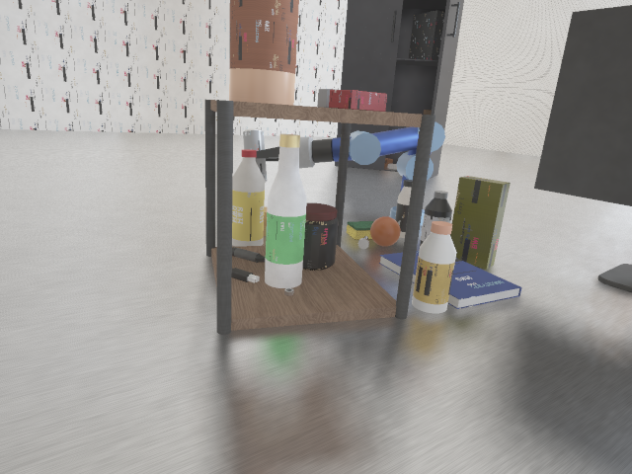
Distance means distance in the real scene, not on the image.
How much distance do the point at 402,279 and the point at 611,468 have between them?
0.306 m

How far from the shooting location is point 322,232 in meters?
0.718

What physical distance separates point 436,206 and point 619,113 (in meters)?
0.386

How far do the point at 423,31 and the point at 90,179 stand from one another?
1643 millimetres

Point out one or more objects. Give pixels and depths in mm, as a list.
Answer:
- bottle [248, 201]: 855 mm
- jar [320, 236]: 719 mm
- marker [248, 255]: 758 mm

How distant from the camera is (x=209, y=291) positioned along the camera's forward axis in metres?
0.669

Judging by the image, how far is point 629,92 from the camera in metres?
0.815

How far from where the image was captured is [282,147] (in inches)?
24.24

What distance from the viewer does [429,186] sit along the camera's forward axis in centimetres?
181.9

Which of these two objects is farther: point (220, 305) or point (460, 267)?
point (460, 267)

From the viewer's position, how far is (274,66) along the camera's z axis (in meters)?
0.533

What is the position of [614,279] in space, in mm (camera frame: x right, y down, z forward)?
(575, 83, 818)

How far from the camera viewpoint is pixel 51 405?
15.96 inches

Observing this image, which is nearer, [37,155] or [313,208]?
[313,208]

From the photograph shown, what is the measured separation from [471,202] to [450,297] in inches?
10.02

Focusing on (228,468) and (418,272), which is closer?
(228,468)

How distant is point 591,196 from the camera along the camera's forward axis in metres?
0.889

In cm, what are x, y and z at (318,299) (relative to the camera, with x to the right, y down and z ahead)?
(0.4, 9.3, 63.0)
